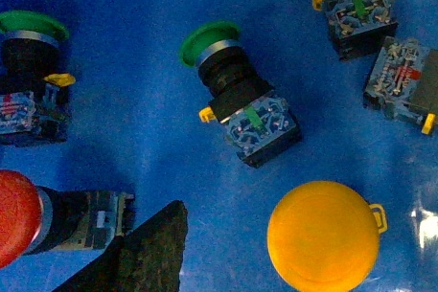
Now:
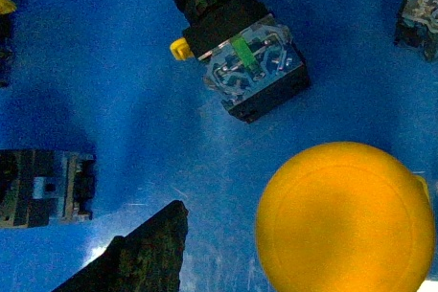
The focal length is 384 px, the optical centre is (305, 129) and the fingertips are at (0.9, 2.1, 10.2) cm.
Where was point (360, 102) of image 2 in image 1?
[340, 151]
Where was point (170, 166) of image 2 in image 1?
[194, 202]
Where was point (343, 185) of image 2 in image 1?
[322, 207]
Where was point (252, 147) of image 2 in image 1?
[259, 186]
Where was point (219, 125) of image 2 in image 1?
[233, 171]
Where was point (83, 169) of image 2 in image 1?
[127, 206]
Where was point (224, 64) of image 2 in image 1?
[239, 126]
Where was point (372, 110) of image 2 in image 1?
[349, 157]
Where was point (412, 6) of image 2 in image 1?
[373, 83]
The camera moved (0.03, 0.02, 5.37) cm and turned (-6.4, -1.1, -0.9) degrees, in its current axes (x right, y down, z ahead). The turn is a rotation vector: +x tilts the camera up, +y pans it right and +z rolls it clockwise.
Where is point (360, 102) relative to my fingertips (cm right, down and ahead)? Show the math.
Match in image 1: (340, 151)
Lens distortion: small
Without the rotation = (340, 151) rotated by (6.4, 1.1, 0.9) degrees = (347, 109)
Shift in x = 347 - 360 = -13 px
Pixels from centre = 347 - 305 = 42 px
Depth = (focal length * move right - pixels from centre * move ahead) / shift = (384 * 0.03 - 42 * 5.37) / (-13) = (11.52 - 225.54) / (-13) = -214.02 / (-13) = 16.5 cm
Right of the camera = (x - centre x) * depth / focal length = (360 - 305) * 16.5 / 384 = 2.4 cm
Down from the camera = (y - centre y) * depth / focal length = (102 - 129) * 16.5 / 384 = -1.2 cm
Offset = (right, down, depth) - fingertips = (2.4, -1.2, 16.5) - (0.9, 2.1, 10.2) = (1.5, -3.3, 6.3) cm
Is that point where the fingertips would close? no
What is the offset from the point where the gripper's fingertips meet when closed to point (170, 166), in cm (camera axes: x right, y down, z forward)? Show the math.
Match in image 1: (194, 202)
Lens distortion: small
Without the rotation = (194, 202) rotated by (6.4, 1.1, 0.9) degrees = (203, 156)
Shift in x = 203 - 170 = 33 px
Pixels from centre = 203 - 305 = -102 px
Depth = (focal length * move right - pixels from centre * move ahead) / shift = (384 * 0.03 - (-102) * 5.37) / 33 = (11.52 - (-547.74)) / 33 = 559.26 / 33 = 16.9 cm
Right of the camera = (x - centre x) * depth / focal length = (170 - 305) * 16.9 / 384 = -5.9 cm
Down from the camera = (y - centre y) * depth / focal length = (166 - 129) * 16.9 / 384 = 1.6 cm
Offset = (right, down, depth) - fingertips = (-5.9, 1.6, 16.9) - (0.9, 2.1, 10.2) = (-6.8, -0.5, 6.7) cm
Is that point where the fingertips would close? no
